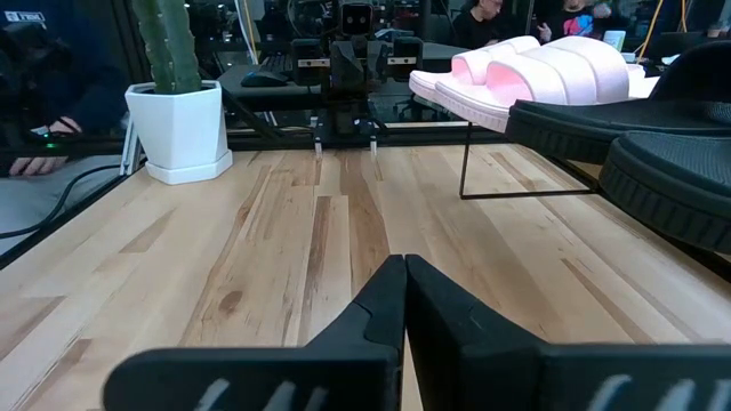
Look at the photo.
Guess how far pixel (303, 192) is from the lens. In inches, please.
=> I'd say 21.7 inches.
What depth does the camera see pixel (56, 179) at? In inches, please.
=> Its depth is about 23.7 inches.
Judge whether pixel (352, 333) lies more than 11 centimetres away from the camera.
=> Nope.
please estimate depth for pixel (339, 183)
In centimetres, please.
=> Somewhere near 58.1 centimetres.
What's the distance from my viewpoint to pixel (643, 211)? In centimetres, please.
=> Estimated at 16.3 centimetres.
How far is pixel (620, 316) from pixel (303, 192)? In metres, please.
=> Estimated: 0.412 metres.
